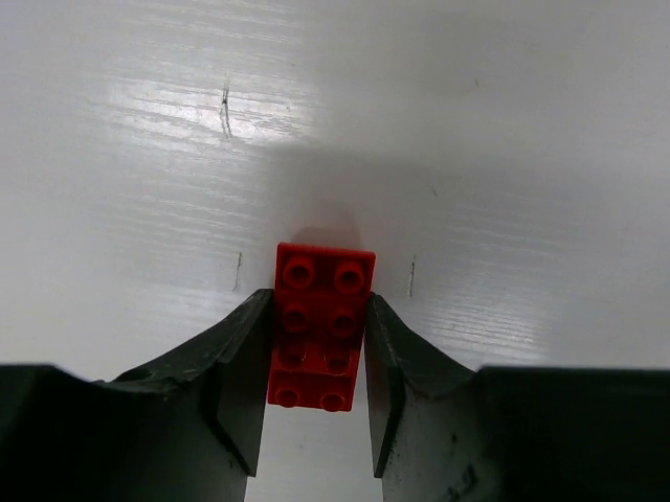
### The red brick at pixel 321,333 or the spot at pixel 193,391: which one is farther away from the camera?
red brick at pixel 321,333

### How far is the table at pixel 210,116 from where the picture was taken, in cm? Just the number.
13.6

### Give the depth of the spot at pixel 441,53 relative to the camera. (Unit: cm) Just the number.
12.8

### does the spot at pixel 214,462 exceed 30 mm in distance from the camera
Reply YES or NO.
YES

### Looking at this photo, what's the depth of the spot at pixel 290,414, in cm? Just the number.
18.0

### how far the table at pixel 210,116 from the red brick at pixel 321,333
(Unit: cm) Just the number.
8.2

